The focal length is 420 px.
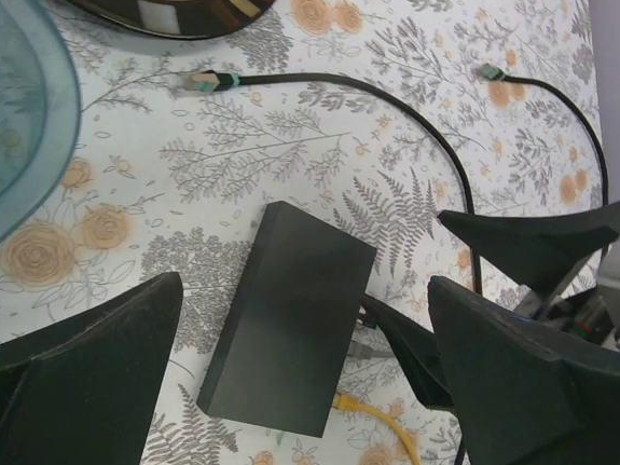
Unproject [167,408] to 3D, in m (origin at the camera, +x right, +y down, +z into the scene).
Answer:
(-0.099, 0.122, 0.291)

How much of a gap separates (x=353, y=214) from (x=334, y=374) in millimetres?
139

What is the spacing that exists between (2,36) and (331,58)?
9.56 inches

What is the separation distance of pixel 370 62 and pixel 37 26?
0.935 feet

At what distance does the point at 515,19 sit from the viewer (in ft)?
1.739

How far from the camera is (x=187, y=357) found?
0.299 metres

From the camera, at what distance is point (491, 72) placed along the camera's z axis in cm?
48.1

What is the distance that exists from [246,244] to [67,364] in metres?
0.248

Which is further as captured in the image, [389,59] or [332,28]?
[389,59]

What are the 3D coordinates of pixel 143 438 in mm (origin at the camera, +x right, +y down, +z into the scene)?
(-47, 58, 118)

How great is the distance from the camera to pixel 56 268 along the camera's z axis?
0.854ft

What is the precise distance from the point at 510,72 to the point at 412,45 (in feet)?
0.549

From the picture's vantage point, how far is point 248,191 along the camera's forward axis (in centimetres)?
33.0

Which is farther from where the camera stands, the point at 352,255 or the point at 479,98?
the point at 479,98

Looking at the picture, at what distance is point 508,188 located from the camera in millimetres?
505

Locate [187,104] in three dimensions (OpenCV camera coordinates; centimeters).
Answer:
(-9.0, -9.4, 30.8)

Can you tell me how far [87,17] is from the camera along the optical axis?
27.6 centimetres

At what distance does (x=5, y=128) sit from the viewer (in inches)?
9.84

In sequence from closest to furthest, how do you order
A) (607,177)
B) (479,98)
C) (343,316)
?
1. (343,316)
2. (479,98)
3. (607,177)

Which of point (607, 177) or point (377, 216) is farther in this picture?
point (607, 177)

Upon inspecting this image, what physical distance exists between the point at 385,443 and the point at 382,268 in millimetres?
163

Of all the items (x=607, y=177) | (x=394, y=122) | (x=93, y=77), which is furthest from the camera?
(x=607, y=177)

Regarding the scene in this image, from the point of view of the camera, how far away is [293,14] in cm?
35.9
